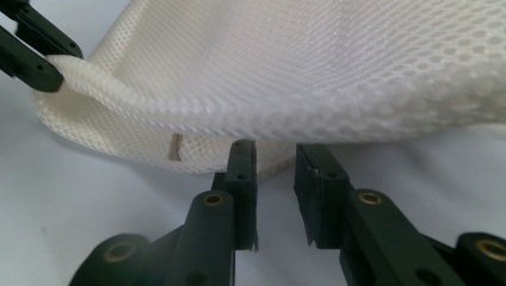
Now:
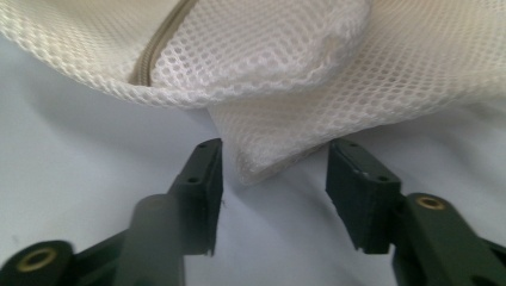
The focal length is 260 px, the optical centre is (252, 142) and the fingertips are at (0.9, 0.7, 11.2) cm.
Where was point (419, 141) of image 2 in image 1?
[383, 149]
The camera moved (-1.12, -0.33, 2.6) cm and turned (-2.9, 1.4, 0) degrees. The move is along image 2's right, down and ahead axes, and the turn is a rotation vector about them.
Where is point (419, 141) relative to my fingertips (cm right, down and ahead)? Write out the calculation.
In image 1: (383, 149)
Lens distortion: small
With the camera's turn undone = (383, 149) rotated by (2.9, -1.4, 0) degrees = (375, 136)
Disparity in x = 375 - 419 = -44 px
Pixels from centre = 375 - 252 = 123 px
Depth = (focal length * move right - pixels from centre * move ahead) / disparity = (260 * (-1.12) - 123 * 2.6) / (-44) = (-291.2 - 319.8) / (-44) = -611 / (-44) = 13.9 cm
Right of the camera = (x - centre x) * depth / focal length = (419 - 252) * 13.9 / 260 = 8.9 cm
Down from the camera = (y - centre y) * depth / focal length = (141 - 142) * 13.9 / 260 = -0.1 cm
Offset = (right, down, depth) - fingertips = (8.9, -0.1, 13.9) - (0.9, 0.7, 11.2) = (8.0, -0.8, 2.7) cm
Would closing now pinch that exact spot? no
